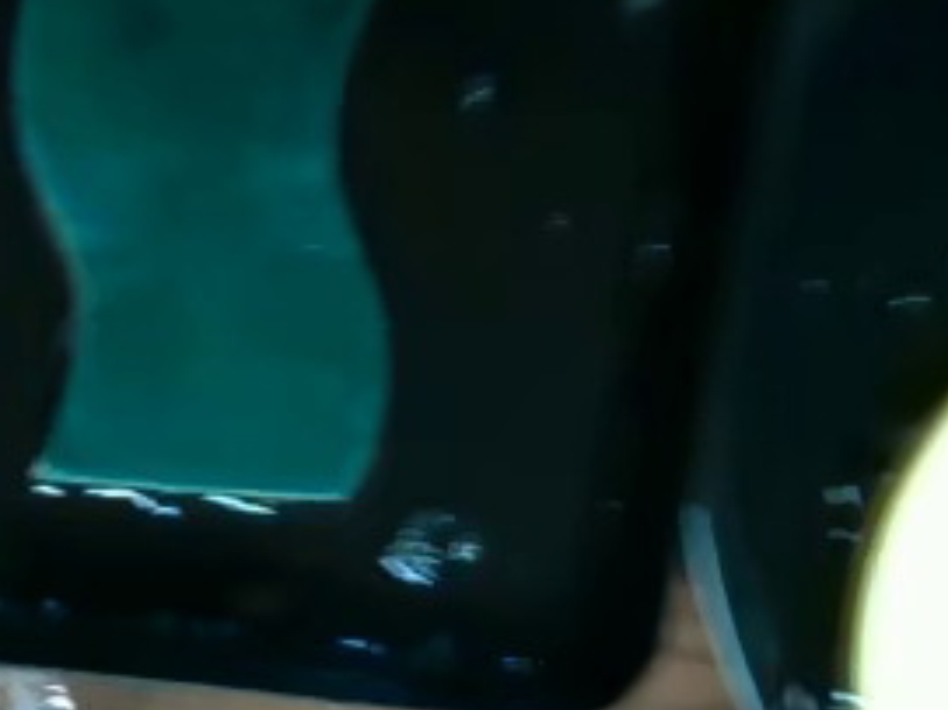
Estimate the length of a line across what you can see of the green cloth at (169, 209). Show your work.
Real span ≈ 6.7 cm
Opposite edges: (44, 211), (349, 208)
Span in pixels = √((349 − 44)² + (211 − 208)²) = 305 px
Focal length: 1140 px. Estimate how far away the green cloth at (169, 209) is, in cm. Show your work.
Distance from the camera = focal length × real span / span in pixels = 1140 × 6.7 / 305 = 25.0 cm
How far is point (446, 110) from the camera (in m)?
0.261
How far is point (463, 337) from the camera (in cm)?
27.1
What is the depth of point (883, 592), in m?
0.294
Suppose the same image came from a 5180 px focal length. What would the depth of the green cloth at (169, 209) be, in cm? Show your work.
Distance from the camera = focal length × real span / span in pixels = 5180 × 6.7 / 305 = 113.8 cm
